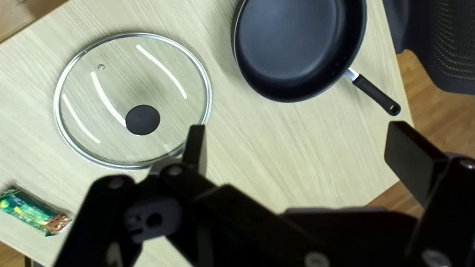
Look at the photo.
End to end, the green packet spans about 127mm.
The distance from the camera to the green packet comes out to 597mm.
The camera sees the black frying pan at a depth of 666mm.
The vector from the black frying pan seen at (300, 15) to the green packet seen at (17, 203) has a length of 629mm.
